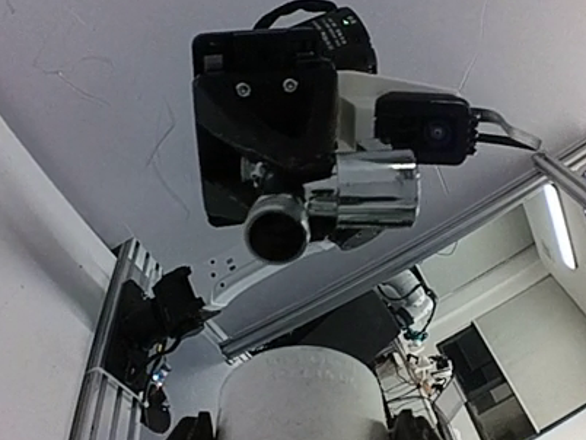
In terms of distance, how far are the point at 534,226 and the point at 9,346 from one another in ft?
19.020

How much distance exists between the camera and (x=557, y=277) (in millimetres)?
5400

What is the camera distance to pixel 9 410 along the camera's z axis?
1.440ft

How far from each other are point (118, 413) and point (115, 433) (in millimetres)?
32

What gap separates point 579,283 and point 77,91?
5.378m

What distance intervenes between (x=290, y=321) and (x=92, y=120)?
0.522m

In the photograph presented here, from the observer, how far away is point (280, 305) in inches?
37.76

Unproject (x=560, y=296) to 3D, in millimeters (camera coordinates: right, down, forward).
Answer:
(3209, 969, 5356)

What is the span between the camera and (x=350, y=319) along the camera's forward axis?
5.261ft

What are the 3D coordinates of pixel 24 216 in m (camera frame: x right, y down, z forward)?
(-0.377, 0.000, 0.628)

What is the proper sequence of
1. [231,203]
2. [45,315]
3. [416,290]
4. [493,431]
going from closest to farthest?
[231,203], [45,315], [416,290], [493,431]

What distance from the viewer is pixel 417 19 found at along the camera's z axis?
0.706m

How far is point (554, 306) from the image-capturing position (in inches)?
209.89

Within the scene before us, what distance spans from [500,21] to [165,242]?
2.249 feet

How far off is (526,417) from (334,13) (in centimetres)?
551.9

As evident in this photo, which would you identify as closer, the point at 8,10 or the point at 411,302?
the point at 8,10

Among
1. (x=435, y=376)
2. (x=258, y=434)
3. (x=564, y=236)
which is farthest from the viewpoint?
(x=564, y=236)

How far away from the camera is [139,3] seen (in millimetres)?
652

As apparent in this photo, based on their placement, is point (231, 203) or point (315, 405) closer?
point (315, 405)

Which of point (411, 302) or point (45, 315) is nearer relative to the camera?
point (45, 315)

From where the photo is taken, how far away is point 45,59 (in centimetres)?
66.9

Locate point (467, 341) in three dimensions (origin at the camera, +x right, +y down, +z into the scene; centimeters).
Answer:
(213.1, 152.4, 575.5)

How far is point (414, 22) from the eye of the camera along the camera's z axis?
70.8cm
